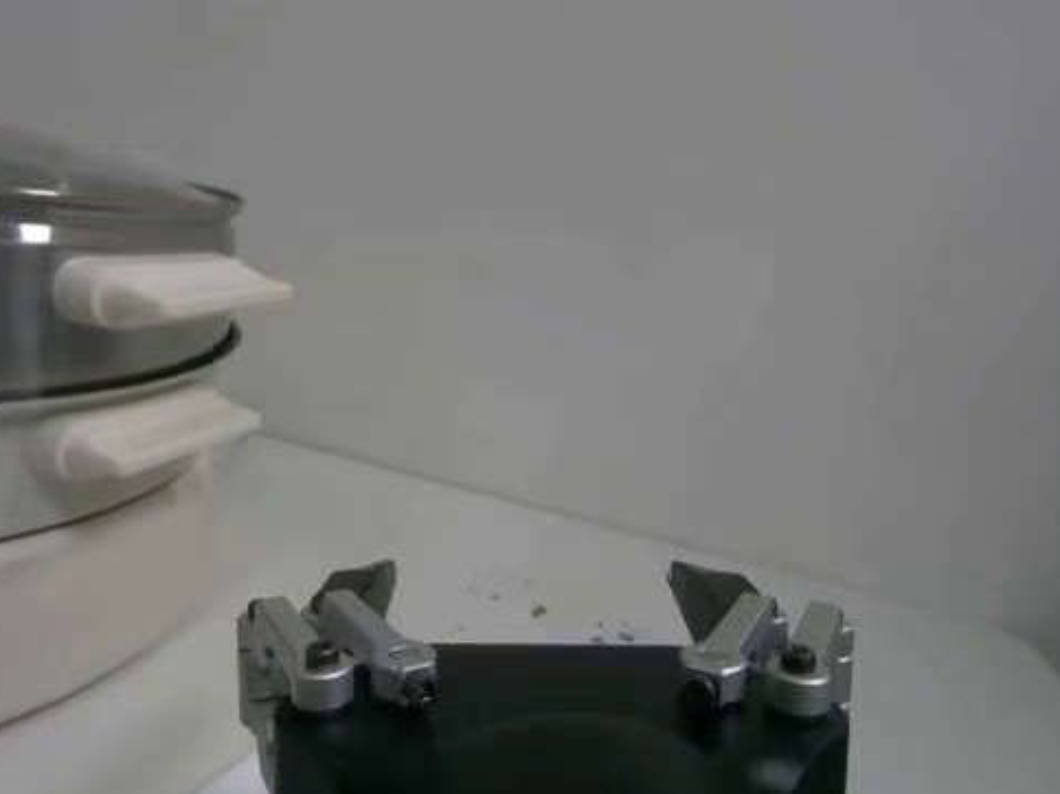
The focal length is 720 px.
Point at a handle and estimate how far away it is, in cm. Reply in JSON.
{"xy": [121, 292], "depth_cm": 24.9}
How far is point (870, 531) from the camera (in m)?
0.537
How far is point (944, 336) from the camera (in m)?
0.493
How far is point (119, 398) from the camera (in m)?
0.283
